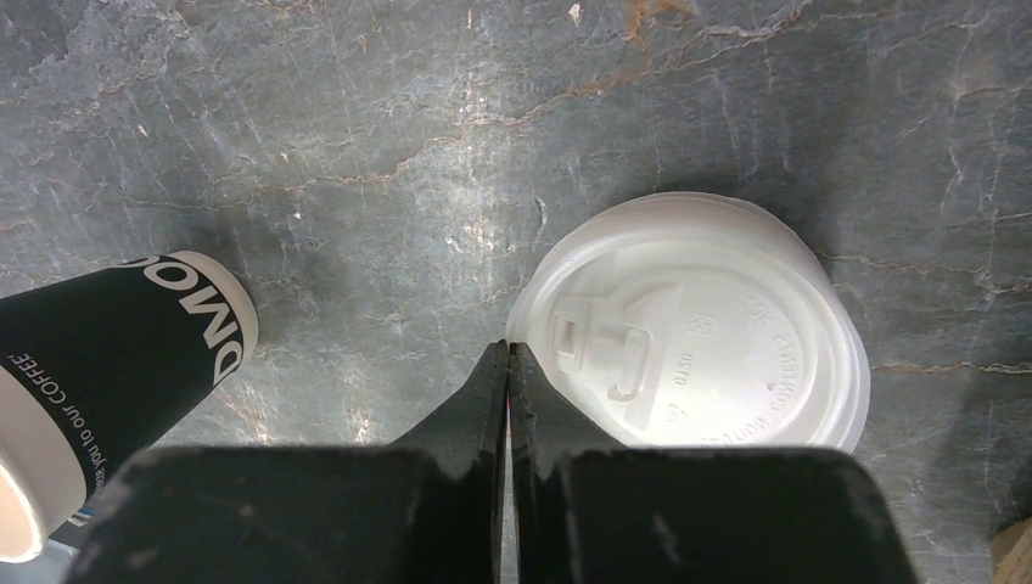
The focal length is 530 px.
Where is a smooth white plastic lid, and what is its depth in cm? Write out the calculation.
Location: (678, 319)
Opposite edges: (510, 315), (851, 324)
Span in pixels = sqrt((851 - 510)^2 + (324 - 315)^2) = 341 px
True span: about 8.9 cm
Depth = focal length * true span / span in pixels = 530 * 8.9 / 341 = 13.8 cm
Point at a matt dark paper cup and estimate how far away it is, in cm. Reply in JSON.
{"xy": [123, 340], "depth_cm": 19.0}
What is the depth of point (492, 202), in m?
0.19
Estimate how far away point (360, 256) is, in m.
0.21
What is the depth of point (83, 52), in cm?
21.6
